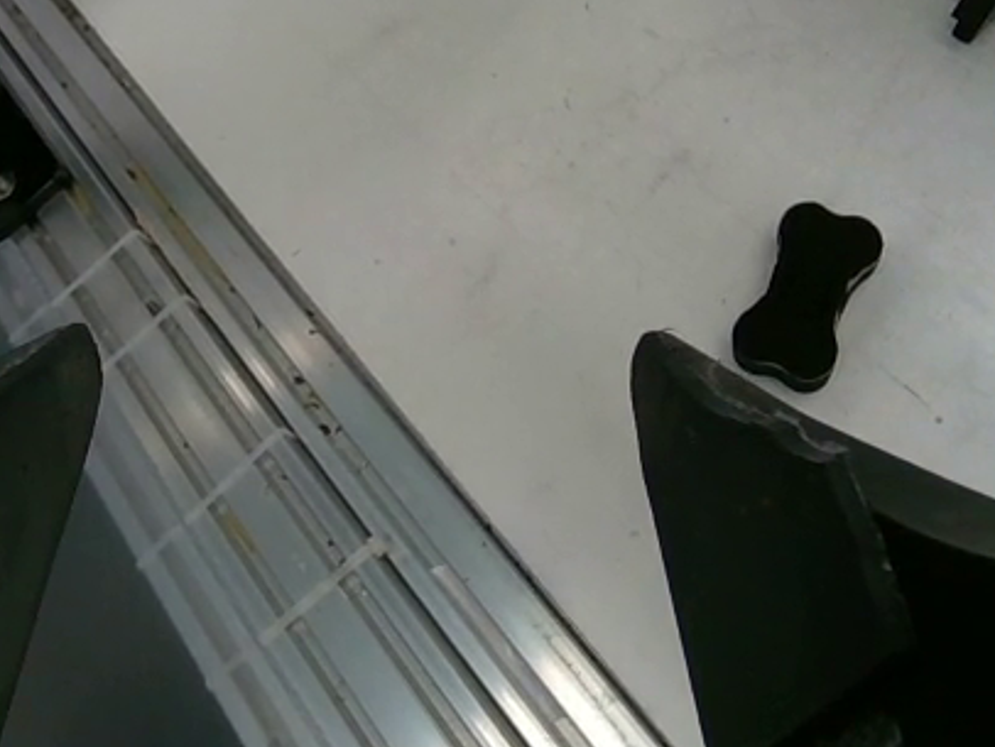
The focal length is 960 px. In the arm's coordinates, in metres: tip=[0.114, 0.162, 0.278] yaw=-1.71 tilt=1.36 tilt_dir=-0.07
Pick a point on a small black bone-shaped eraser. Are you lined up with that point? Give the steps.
Small black bone-shaped eraser: at (783, 336)
Going straight down, the gripper lands at: (609, 572)
Offset right in the image ≈ 0.076 m
Offset up in the image ≈ 0.081 m
Image right, in the arm's axes = (cos(yaw), sin(yaw)) = (cos(-1.71), sin(-1.71)) = (-0.139, -0.990)
Image up, in the arm's axes = (-sin(yaw), cos(yaw)) = (0.990, -0.139)
Move = offset right × image right + offset up × image up = 0.076 × (-0.139, -0.990) + 0.081 × (0.990, -0.139) = (0.070, -0.086) m
Target = tip + move = (0.114, 0.162) + (0.070, -0.086) = (0.184, 0.076) m
Length of the move = √(0.070² + (-0.086)²) = 0.111 m
Lined up (within 0.02 m)? 0.111 ≥ 0.02, so no
